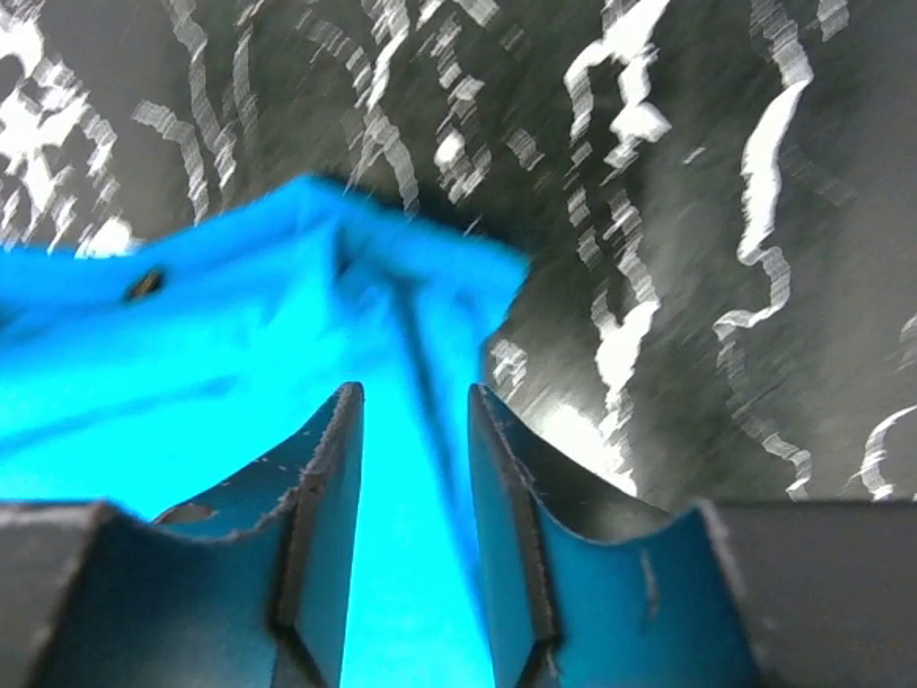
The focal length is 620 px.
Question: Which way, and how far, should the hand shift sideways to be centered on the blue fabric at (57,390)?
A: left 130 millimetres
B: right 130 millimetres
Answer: A

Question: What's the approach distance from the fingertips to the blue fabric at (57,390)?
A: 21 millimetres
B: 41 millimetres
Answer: B

